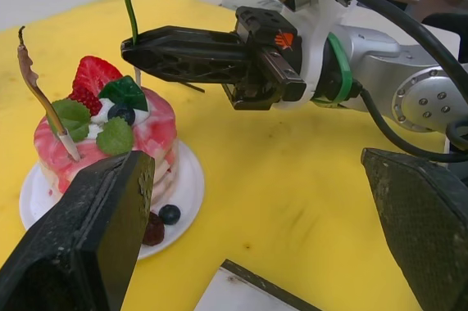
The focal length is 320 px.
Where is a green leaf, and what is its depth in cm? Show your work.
Location: (115, 140)
Edges: (103, 152), (129, 125)
Size in the image = √((129 - 103)² + (152 - 125)²) = 37 px
Physical size ≈ 1.9 cm
Distance from the camera = focal length · physical size / size in the image = 320 · 1.9 / 37 = 16.4 cm
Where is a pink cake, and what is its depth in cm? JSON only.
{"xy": [152, 127], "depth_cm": 19.0}
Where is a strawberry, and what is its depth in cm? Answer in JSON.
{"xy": [94, 72], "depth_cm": 18.9}
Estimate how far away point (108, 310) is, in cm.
6.4
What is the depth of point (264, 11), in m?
0.198
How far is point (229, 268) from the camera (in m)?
0.194
